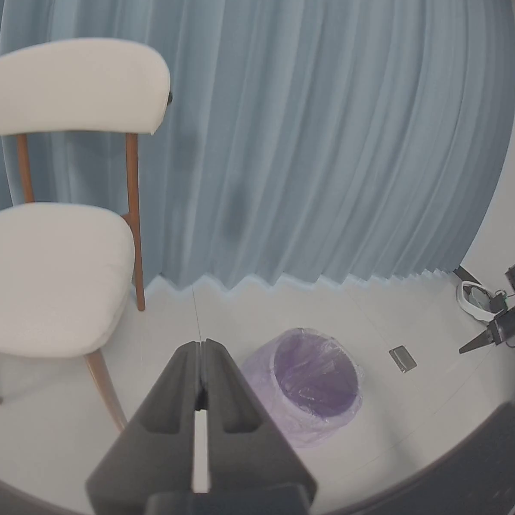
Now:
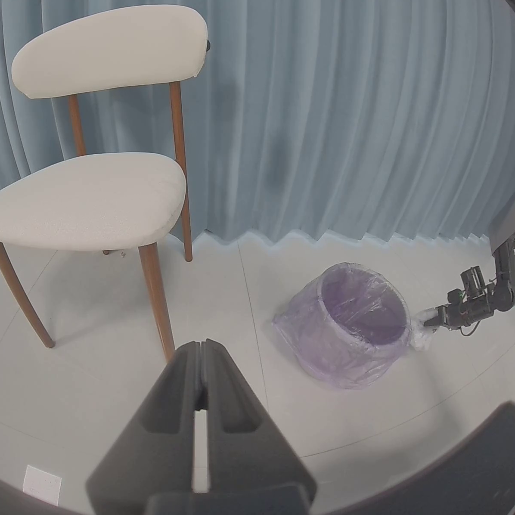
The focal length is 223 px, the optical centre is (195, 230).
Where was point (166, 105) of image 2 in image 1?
[123, 153]
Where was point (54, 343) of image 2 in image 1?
[1, 400]
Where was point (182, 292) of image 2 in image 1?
[134, 345]
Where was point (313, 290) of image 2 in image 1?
[266, 361]
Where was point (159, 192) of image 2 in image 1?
[103, 280]
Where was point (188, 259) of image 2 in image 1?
[141, 309]
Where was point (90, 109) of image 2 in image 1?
[42, 146]
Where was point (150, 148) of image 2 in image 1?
[103, 196]
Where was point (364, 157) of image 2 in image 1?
[322, 207]
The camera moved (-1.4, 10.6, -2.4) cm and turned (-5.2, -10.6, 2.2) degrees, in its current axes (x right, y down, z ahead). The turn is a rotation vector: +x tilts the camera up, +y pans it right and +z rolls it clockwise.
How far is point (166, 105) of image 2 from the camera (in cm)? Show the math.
Match in image 1: (123, 153)
Lens distortion: too large to triangulate
Depth by eye ≈ 67.6 cm
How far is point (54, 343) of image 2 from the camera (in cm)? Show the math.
Match in image 1: (1, 400)
Lens distortion: too large to triangulate
Depth by eye ≈ 54.9 cm
